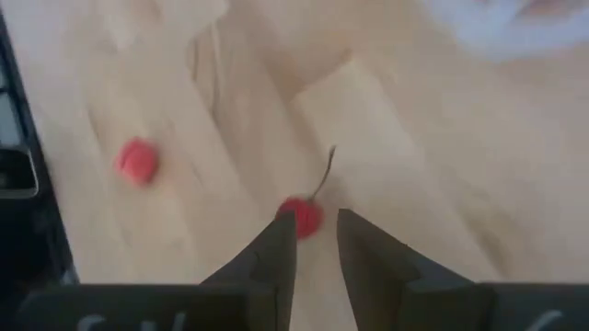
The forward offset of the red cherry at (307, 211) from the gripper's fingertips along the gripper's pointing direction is 4 cm.
